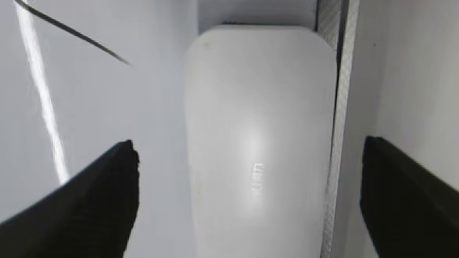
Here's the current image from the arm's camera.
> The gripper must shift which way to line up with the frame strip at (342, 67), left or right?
Pretty sure it's right.
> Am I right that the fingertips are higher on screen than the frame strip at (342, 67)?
No.
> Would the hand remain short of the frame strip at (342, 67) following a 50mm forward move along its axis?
yes
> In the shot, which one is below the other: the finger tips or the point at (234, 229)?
The point at (234, 229) appears below the finger tips in the shot.
